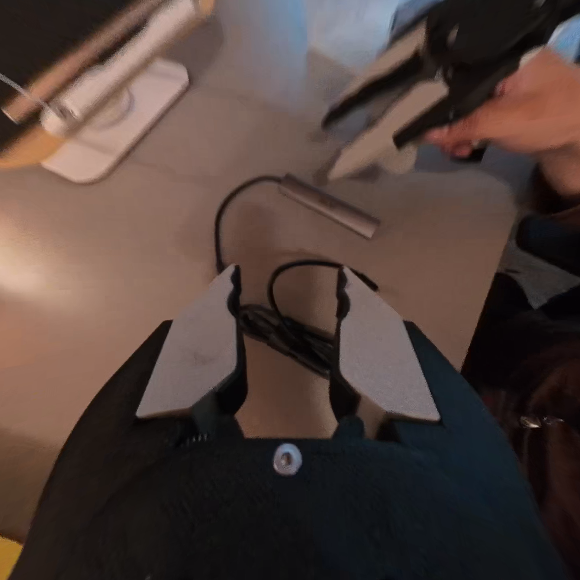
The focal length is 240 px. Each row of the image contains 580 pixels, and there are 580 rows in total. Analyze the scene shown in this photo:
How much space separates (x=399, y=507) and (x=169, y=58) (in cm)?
54.9

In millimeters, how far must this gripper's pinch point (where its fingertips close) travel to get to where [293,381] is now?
120

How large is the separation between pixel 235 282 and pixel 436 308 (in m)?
0.21

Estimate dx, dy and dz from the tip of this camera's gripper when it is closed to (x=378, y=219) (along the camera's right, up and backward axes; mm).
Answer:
(100, 64, -121)

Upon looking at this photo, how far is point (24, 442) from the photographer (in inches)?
8.19

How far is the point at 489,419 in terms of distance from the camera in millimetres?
61

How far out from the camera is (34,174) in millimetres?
303

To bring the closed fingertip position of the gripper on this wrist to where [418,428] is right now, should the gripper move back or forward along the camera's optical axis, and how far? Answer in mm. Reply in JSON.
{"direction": "back", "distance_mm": 93}

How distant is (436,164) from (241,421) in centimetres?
35.7

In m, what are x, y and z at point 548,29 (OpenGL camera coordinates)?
(0.144, 0.145, -0.135)

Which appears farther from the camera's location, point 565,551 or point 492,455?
point 565,551

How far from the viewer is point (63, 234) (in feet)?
0.90

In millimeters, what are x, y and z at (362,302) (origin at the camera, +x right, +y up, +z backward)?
(30, -5, -101)

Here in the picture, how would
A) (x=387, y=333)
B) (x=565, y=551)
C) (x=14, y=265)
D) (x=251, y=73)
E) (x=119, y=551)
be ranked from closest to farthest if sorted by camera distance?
(x=119, y=551), (x=387, y=333), (x=565, y=551), (x=14, y=265), (x=251, y=73)

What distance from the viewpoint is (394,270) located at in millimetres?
254

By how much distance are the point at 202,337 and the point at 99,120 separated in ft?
1.31

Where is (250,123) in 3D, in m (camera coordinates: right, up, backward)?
(-0.052, 0.221, -0.324)

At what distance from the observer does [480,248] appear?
0.26 metres

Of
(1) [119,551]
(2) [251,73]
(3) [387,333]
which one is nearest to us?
(1) [119,551]

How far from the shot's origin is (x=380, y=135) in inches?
7.42

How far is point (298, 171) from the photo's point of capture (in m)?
0.30

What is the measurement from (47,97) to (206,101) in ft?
0.62

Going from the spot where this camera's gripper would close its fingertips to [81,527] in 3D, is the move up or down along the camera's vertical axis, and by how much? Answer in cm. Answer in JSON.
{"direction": "down", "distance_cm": 5.8}

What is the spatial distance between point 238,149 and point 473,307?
32.3 cm

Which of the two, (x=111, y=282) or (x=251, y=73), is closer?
(x=111, y=282)

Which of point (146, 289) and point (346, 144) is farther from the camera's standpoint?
point (346, 144)

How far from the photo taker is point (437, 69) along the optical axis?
19.8cm
